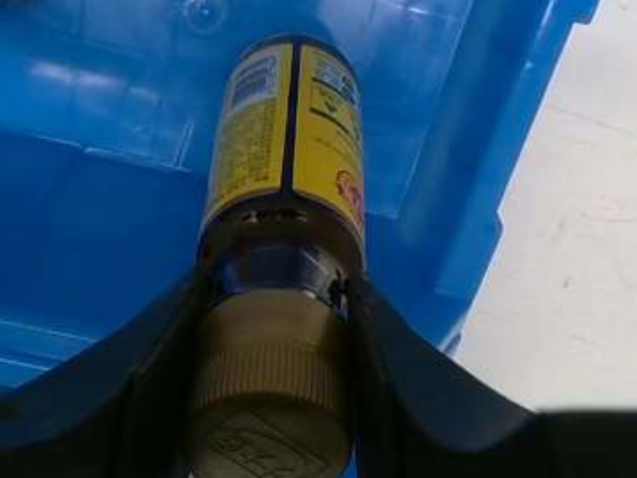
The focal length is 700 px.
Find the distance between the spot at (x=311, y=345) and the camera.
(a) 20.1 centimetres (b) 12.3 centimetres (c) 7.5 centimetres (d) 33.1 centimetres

(b) 12.3 centimetres

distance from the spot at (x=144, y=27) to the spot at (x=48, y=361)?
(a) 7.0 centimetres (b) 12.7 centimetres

(b) 12.7 centimetres

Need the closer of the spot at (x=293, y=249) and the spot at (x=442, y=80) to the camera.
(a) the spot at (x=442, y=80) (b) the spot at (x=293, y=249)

(b) the spot at (x=293, y=249)

